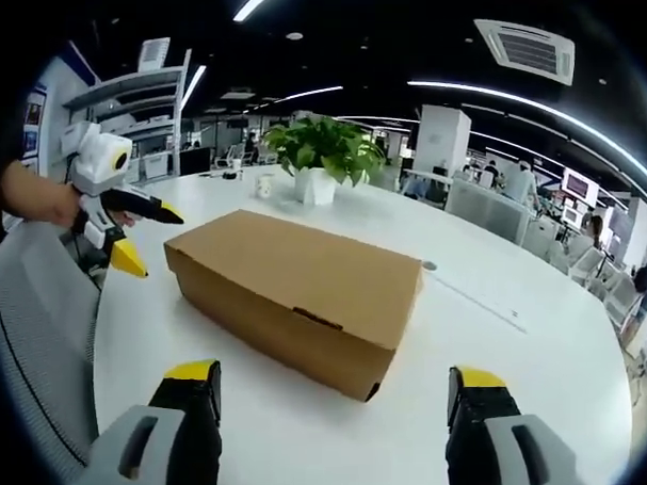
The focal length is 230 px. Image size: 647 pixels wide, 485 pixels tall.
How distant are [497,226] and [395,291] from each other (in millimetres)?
958

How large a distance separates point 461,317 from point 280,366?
10.79 inches

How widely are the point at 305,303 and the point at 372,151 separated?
62.2 cm

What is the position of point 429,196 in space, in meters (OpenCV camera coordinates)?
(2.045, -0.929, 4.006)

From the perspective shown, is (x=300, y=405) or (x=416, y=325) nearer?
(x=300, y=405)

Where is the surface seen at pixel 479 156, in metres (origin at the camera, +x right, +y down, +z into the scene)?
(4.467, -2.642, 5.080)

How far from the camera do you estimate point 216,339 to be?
225 mm

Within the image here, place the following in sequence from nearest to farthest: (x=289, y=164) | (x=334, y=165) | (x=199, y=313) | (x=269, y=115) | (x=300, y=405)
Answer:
(x=300, y=405) < (x=199, y=313) < (x=334, y=165) < (x=289, y=164) < (x=269, y=115)

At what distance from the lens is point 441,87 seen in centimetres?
350.3

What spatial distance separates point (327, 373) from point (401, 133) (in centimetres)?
658.7

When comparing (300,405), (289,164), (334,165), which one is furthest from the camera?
(289,164)

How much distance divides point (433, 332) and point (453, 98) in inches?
227.59

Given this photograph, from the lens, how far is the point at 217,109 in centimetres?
535.1

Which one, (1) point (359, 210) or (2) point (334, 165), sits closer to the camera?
(2) point (334, 165)

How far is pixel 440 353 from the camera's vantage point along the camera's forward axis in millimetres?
228

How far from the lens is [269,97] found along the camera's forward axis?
5459 mm

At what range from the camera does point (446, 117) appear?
14.161 ft

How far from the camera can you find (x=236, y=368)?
19.5 centimetres

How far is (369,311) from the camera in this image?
0.165m

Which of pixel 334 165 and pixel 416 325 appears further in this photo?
pixel 334 165

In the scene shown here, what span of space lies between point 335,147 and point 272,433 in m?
0.689

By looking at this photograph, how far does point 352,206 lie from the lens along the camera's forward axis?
0.787 meters

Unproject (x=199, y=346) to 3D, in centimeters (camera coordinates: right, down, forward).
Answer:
(-14.4, 11.6, 21.0)
